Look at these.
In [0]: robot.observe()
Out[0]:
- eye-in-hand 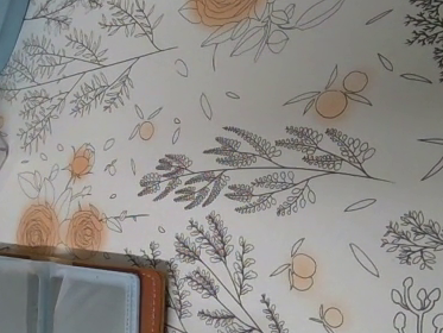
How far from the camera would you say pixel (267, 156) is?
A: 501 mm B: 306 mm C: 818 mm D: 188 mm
D
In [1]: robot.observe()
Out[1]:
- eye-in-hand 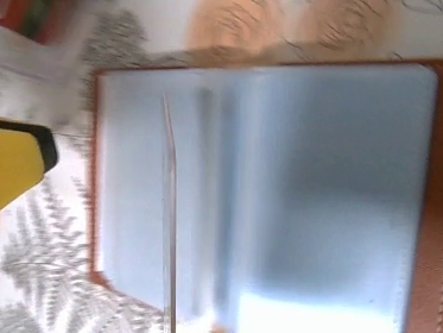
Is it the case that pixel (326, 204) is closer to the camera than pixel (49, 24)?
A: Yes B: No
A
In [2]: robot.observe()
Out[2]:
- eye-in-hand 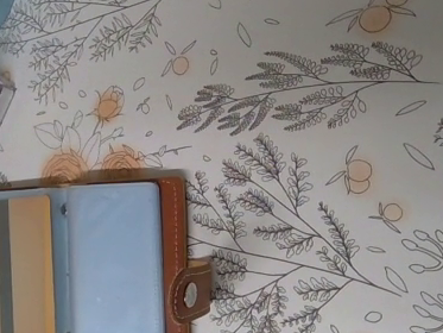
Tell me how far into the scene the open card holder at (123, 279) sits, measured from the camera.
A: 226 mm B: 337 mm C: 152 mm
A
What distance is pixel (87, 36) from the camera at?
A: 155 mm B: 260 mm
B
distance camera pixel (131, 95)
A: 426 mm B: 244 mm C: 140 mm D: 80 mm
B
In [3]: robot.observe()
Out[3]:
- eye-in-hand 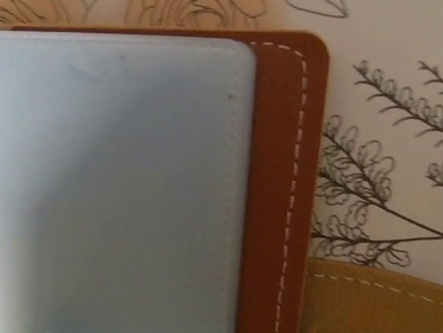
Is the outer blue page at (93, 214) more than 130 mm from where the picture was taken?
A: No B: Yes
A
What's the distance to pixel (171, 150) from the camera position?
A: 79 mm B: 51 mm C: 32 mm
A
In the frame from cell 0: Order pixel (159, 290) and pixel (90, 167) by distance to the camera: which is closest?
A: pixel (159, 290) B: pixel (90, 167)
A
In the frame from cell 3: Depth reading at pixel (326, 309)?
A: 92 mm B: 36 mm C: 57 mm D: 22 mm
A
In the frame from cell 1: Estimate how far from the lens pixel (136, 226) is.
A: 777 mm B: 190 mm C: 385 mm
B
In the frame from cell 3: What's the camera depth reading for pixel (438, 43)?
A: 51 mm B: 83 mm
B
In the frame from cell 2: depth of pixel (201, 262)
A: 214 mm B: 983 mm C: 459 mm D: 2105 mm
A
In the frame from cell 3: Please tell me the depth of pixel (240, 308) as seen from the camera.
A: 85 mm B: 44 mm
A
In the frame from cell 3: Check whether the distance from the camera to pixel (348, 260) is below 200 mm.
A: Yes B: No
A
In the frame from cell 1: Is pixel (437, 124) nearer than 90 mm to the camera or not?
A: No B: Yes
A
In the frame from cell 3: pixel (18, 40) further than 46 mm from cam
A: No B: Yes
B
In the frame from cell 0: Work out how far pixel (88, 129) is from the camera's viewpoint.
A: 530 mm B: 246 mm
B
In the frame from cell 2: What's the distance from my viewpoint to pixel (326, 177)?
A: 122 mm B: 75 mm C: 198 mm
C
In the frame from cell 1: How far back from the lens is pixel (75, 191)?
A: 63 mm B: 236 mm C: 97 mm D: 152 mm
B
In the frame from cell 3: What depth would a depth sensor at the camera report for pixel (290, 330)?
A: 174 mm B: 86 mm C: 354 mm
B
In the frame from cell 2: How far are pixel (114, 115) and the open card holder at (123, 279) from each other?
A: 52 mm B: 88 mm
B
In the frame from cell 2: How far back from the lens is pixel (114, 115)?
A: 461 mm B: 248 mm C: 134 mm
B
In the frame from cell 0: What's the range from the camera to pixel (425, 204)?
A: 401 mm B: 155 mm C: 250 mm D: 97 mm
B
